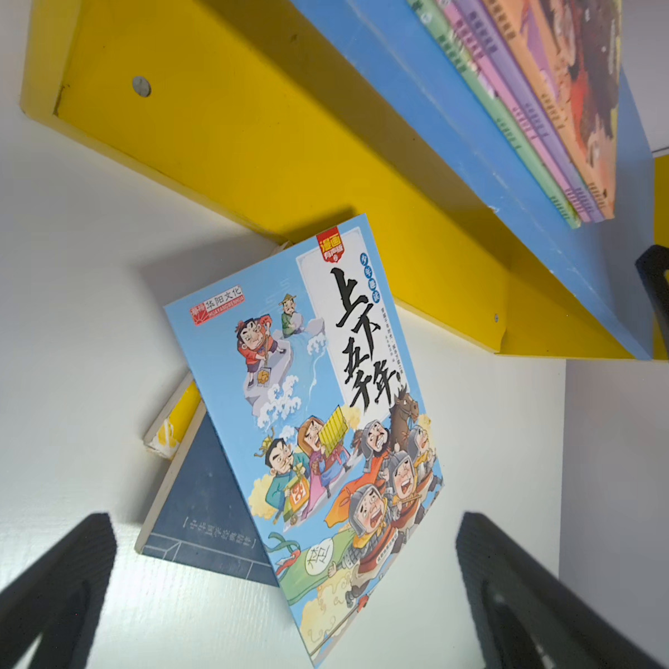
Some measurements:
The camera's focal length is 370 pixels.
1. In the direction the gripper is pointing, how far off is the orange cover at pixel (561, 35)?
11.8 centimetres
2. In the direction the gripper is pointing, how far off is the light blue book at pixel (290, 335)?
13.9 centimetres
3. Point the gripper at the orange cover: going by the camera picture, up or down?
up
4. The orange cover is on the left or the right of the end effector?
right
5. How much left-right adjustment before the fingers are lined up with the light blue book at pixel (290, 335)?
0.4 centimetres right
